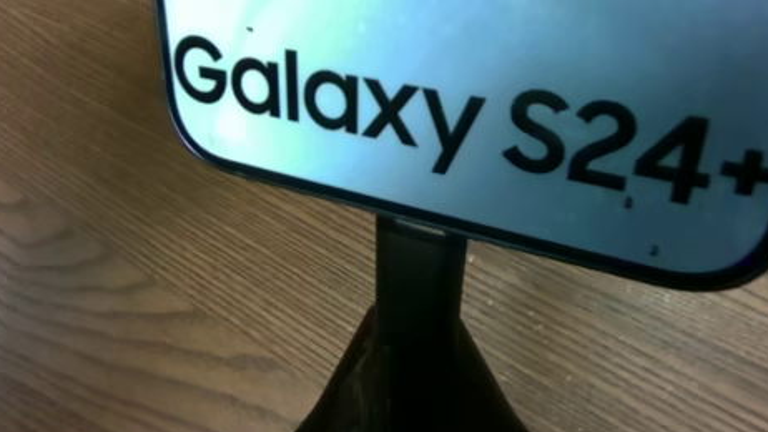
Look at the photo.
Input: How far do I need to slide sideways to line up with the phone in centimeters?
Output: right 0.9
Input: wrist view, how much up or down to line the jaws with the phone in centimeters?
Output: up 5.8
